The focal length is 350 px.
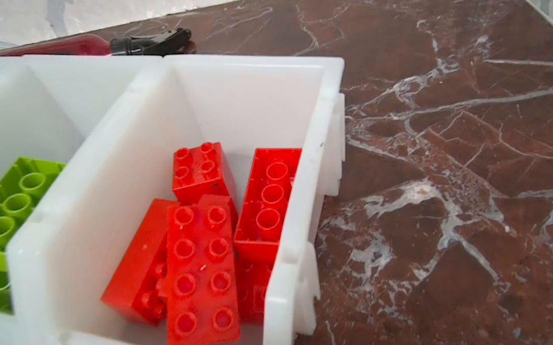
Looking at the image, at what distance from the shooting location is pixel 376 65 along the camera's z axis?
326mm

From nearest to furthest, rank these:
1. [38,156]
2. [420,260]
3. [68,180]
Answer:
1. [68,180]
2. [420,260]
3. [38,156]

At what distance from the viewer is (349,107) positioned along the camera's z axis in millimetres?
296

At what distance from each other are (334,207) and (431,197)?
2.54 inches

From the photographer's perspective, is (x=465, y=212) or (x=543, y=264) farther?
(x=465, y=212)

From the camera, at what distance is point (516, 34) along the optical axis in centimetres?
31.8

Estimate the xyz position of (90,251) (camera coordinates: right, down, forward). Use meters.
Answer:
(-0.091, 0.037, 0.174)

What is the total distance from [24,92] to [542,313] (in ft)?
1.169

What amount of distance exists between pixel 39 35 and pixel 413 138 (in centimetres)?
53.8

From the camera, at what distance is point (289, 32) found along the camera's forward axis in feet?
1.287

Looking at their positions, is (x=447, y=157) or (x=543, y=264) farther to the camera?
(x=447, y=157)

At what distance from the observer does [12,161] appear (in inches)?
10.13

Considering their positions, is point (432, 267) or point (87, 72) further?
point (87, 72)

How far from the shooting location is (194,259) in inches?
7.26

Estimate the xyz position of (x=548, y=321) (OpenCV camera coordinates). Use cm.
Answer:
(14.0, 7.2, 16.6)

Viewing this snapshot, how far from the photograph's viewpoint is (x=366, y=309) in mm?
186

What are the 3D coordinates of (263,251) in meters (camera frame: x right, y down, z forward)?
(-0.007, 0.039, 0.178)

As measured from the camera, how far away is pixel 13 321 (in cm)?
17.1

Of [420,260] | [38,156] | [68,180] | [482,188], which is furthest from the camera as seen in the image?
[38,156]

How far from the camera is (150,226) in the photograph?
205mm

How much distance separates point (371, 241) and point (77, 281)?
0.161 m

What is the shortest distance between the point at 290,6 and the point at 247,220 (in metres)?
0.320

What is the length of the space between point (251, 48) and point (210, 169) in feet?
0.691
